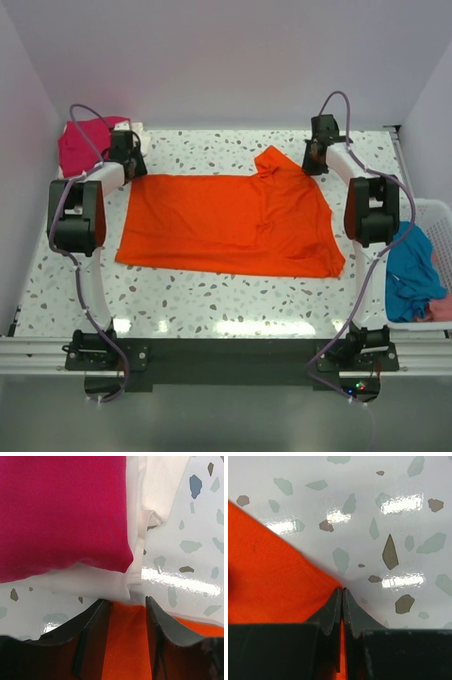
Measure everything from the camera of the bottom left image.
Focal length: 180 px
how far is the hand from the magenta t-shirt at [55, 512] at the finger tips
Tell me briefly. The fingertips are 3.3 in from the magenta t-shirt at [55, 512].
